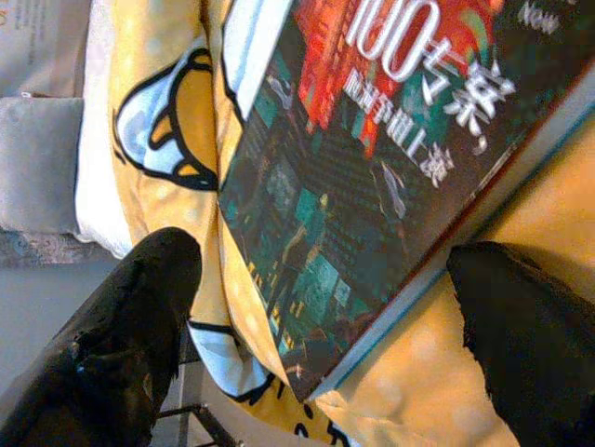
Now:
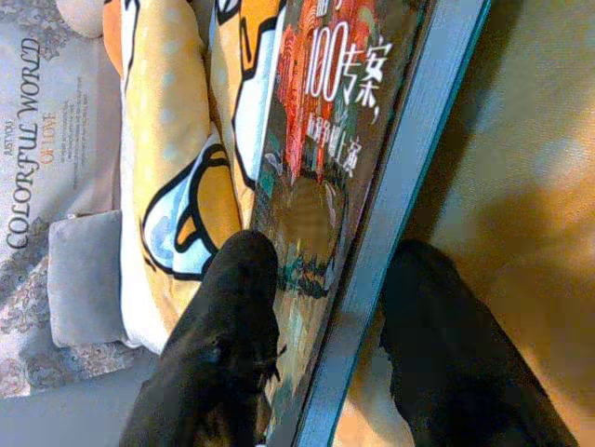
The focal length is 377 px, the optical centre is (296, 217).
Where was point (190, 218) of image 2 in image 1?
[166, 118]
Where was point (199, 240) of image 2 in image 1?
[173, 142]
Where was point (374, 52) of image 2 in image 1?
moved
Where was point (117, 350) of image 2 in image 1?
[67, 245]
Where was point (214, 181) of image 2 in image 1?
[195, 85]
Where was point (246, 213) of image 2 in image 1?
[222, 124]
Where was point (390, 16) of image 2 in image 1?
moved
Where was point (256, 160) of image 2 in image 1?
[241, 73]
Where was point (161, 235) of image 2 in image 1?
[135, 129]
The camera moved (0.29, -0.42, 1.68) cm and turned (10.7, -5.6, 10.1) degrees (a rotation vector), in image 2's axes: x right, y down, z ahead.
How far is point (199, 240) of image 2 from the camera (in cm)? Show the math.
In image 1: (173, 142)
Lens distortion: small
With the camera's turn undone = (173, 142) rotated by (-10.7, 5.6, -10.1) degrees = (209, 233)
Parallax in x = 209 − 199 = 10 px
Pixels from centre = 209 − 296 = -87 px
Depth = (focal length × move right − pixels from centre × move ahead) ÷ parallax = (377 × 0.29 − (-87) × 1.68) ÷ 10 = (109.33 − (-146.16)) ÷ 10 = 255.49 ÷ 10 = 25.5 cm
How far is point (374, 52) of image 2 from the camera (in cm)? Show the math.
In image 1: it moved, so can't triangulate
Estimated depth ≈ 7.8 cm
